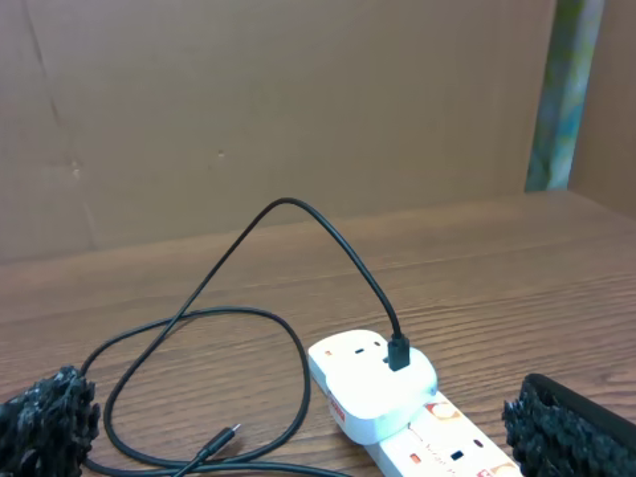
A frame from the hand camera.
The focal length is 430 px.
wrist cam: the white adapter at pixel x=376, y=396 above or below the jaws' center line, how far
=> down: 12.9 cm
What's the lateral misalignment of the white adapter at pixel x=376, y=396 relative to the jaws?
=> right: 4.0 cm
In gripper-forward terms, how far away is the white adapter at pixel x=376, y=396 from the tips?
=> about 12.9 cm
